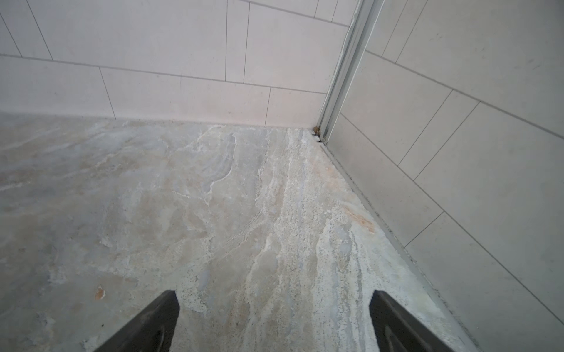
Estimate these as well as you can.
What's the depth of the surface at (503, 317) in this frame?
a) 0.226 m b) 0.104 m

a)

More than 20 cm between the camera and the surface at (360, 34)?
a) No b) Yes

b)

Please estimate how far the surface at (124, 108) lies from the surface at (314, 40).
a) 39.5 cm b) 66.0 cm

a)

